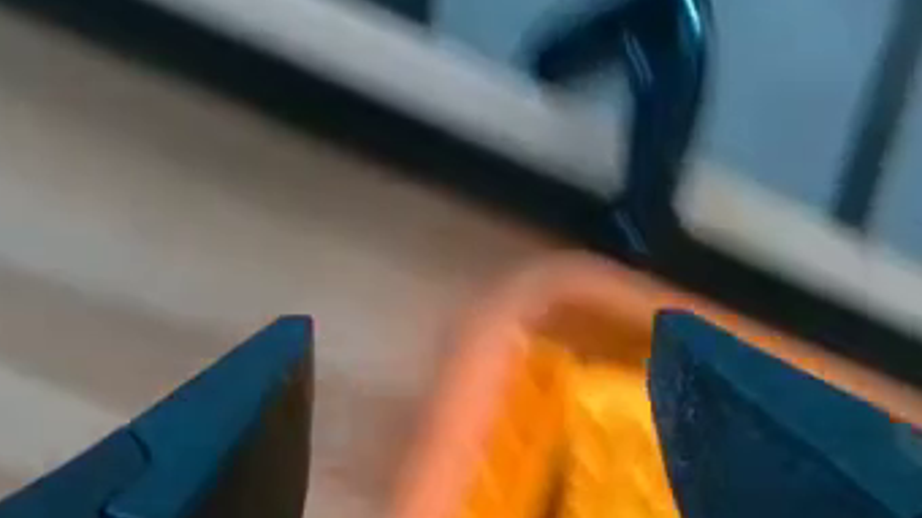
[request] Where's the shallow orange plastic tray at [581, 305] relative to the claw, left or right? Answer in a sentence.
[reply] From the hand's current position, the shallow orange plastic tray is to the right.
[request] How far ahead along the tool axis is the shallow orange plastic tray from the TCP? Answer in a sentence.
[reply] The approach-axis offset between the TCP and the shallow orange plastic tray is 5.9 inches.
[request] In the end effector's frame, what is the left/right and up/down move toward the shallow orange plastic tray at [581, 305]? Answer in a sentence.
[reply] The in-plane displacement from the gripper axis to the shallow orange plastic tray at [581, 305] amounts to 1.7 inches to the right and 2.9 inches down.
